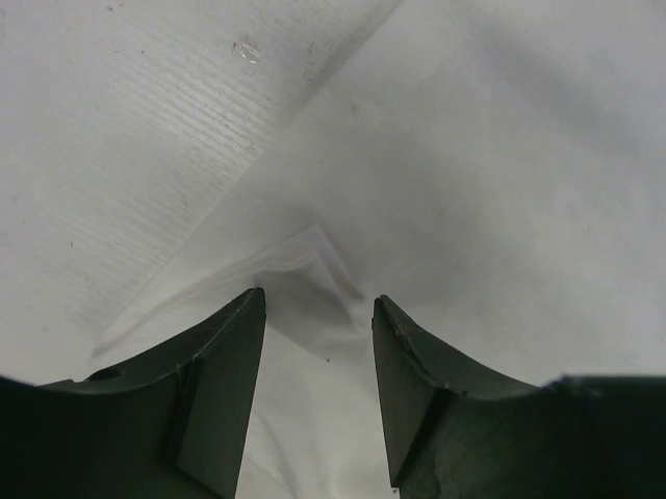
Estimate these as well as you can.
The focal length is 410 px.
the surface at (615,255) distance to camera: 5.9 inches
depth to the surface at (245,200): 5.8 inches
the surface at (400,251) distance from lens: 6.0 inches
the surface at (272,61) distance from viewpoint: 4.9 inches
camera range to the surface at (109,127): 5.4 inches
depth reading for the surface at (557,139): 5.2 inches
